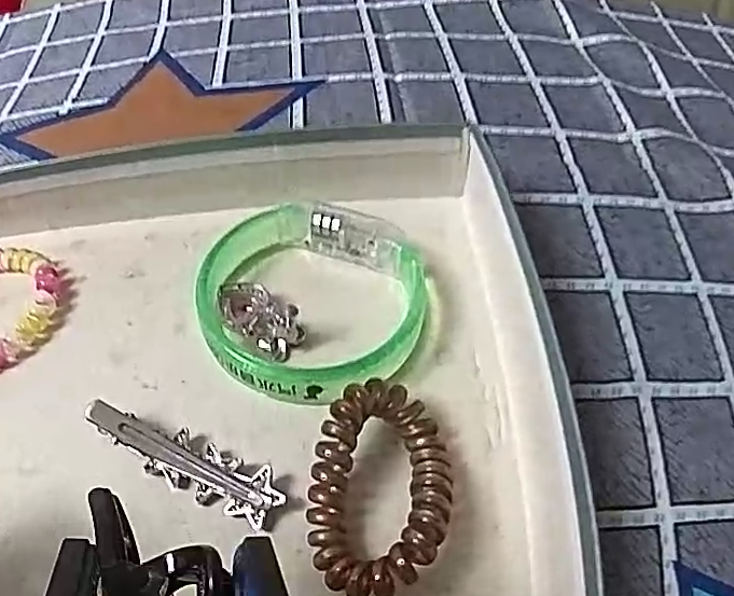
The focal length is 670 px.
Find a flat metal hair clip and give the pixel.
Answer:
(191, 473)

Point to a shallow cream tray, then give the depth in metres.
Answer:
[493, 198], 0.220 metres

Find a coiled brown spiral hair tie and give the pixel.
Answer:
(379, 484)

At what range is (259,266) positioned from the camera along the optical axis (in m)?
0.23

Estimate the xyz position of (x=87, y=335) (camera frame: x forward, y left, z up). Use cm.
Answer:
(21.3, 9.5, -1.2)

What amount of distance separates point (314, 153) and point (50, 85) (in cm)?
18.7

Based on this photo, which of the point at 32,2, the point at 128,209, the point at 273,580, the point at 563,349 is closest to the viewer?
the point at 273,580

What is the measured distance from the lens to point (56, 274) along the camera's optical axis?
8.75 inches

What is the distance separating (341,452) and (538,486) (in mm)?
57

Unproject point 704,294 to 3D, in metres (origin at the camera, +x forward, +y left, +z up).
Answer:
(0.234, -0.133, 0.006)

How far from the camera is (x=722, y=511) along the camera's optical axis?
182mm

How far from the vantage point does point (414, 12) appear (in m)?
0.36

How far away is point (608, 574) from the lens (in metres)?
0.17

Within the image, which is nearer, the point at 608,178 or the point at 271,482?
the point at 271,482

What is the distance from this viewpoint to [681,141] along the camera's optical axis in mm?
286

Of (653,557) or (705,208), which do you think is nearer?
(653,557)

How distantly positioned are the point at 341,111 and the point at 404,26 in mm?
92

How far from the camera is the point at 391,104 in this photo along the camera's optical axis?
0.30m

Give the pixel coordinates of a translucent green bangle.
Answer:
(315, 317)

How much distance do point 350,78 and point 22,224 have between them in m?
0.17

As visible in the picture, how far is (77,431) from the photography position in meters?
0.19
